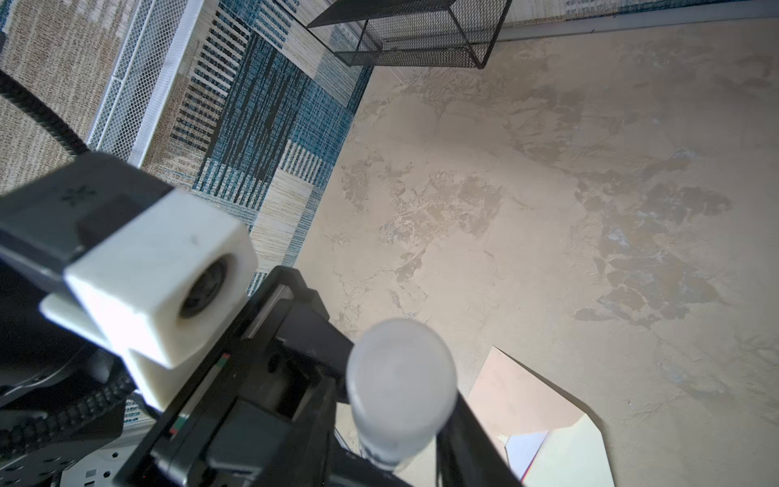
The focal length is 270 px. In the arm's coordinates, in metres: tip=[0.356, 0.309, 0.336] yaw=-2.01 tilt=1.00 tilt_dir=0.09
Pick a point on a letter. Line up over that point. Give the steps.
Letter: at (524, 453)
Where the gripper would land: (543, 359)
Error right in the picture: about -0.037 m
Error up in the picture: about -0.097 m
Picture right, in the arm's axes = (cos(yaw), sin(yaw)) = (cos(-2.01), sin(-2.01)) = (-0.425, -0.905)
Picture up, in the arm's axes = (-sin(yaw), cos(yaw)) = (0.905, -0.425)
Move = error right * picture right + error up * picture up = -0.037 * (-0.425, -0.905) + (-0.097) * (0.905, -0.425) = (-0.072, 0.075) m
Goal = tip + move = (0.356, 0.309) + (-0.072, 0.075) = (0.284, 0.384) m
Length of the move = sqrt((-0.072)^2 + 0.075^2) = 0.104 m
Lined up already (within 0.02 m)? 0.104 >= 0.02, so no
